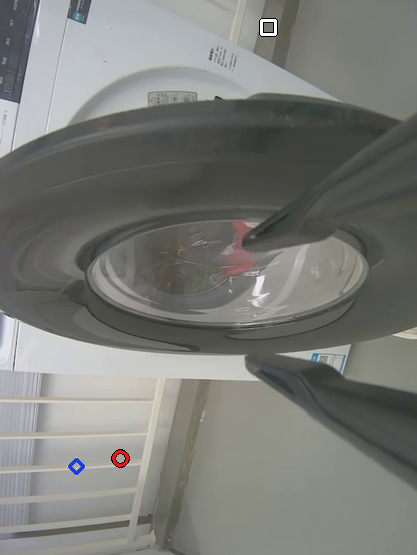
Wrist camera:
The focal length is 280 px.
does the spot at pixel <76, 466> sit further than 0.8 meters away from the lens yes
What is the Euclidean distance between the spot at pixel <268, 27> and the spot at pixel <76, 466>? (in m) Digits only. 2.28
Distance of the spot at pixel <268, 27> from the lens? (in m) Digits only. 1.32
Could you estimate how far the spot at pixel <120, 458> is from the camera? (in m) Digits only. 1.43
